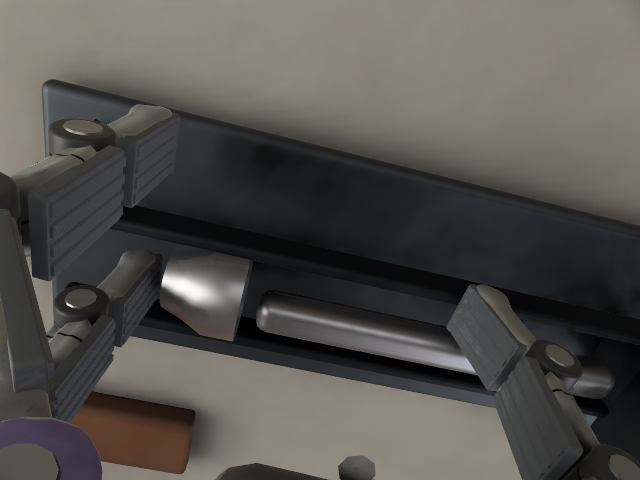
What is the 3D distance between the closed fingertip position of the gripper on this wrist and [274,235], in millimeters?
32

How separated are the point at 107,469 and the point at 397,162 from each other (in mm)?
255

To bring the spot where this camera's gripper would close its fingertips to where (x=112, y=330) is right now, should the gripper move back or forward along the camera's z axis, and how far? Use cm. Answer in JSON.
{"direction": "back", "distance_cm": 2.2}

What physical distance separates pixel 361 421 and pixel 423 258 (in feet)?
0.380

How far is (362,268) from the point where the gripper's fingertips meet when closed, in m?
0.015

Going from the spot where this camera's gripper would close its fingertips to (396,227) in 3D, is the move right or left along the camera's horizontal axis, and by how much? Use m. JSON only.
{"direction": "right", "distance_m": 0.029}

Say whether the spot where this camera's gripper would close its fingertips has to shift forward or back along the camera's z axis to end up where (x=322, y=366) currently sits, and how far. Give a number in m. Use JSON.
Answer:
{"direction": "forward", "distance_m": 0.057}

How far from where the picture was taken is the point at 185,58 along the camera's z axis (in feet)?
0.515

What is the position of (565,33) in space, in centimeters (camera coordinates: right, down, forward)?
(8.4, -7.0, 15.1)

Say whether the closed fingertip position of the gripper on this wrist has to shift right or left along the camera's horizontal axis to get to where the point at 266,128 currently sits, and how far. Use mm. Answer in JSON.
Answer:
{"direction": "left", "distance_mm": 21}

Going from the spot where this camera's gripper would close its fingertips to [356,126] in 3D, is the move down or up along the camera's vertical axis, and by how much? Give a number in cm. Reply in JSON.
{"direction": "up", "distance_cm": 5.3}

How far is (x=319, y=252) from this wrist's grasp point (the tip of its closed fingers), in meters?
0.009

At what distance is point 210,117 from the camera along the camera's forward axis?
16.7 cm

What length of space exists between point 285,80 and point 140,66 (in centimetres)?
5.2

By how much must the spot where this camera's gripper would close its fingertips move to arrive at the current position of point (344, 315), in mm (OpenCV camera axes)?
(8, 17, 5)

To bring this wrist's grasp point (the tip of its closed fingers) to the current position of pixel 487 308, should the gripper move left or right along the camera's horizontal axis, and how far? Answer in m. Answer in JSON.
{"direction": "right", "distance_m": 0.054}

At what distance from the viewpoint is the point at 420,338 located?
16.0 centimetres

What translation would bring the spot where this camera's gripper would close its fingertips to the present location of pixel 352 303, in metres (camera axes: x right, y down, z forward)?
(0.013, 0.017, 0.039)

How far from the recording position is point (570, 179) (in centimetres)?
17.6

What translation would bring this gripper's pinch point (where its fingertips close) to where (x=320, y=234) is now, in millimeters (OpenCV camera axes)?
(-1, -12, 23)
